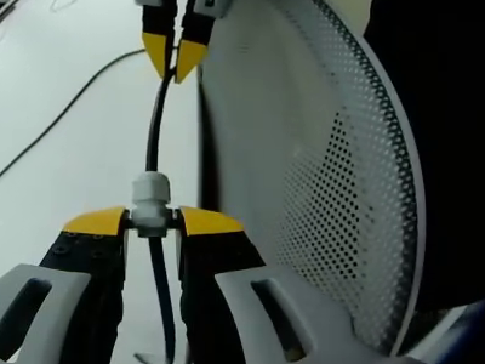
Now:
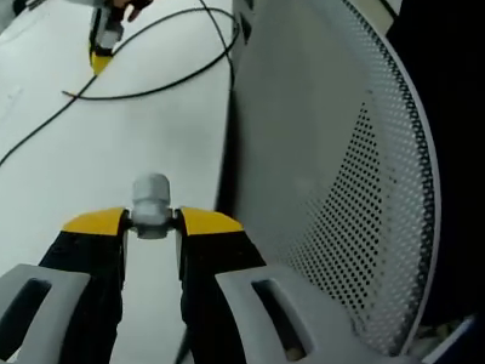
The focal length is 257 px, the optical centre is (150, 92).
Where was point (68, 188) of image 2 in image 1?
[54, 208]
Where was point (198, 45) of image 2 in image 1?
hidden
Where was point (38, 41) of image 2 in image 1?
[5, 59]
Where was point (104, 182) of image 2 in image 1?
[86, 198]
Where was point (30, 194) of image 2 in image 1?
[20, 219]
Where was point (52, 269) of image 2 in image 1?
on the gripper
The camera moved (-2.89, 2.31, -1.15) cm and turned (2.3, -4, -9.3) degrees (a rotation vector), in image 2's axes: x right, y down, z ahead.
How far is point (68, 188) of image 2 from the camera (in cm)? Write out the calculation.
In image 1: (54, 208)
Lens distortion: too large to triangulate
Depth ≈ 39.5 cm
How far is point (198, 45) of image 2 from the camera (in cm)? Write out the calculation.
In image 1: hidden, so can't triangulate
Depth ≈ 52.1 cm
